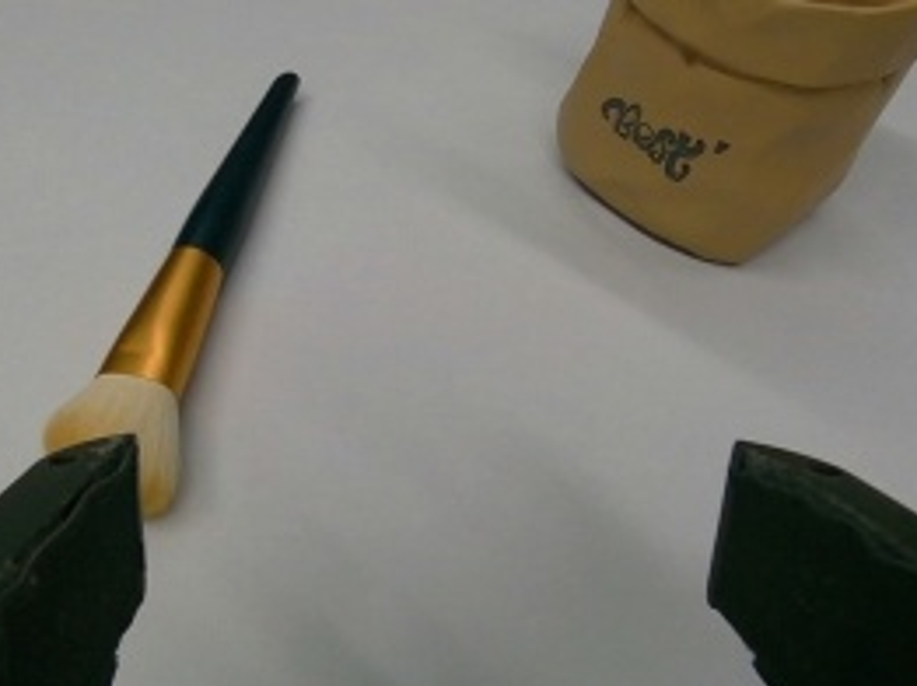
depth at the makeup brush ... 18.3 cm
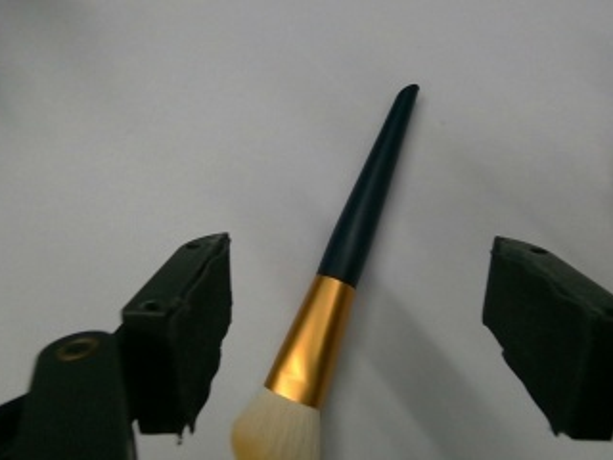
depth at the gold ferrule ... 15.1 cm
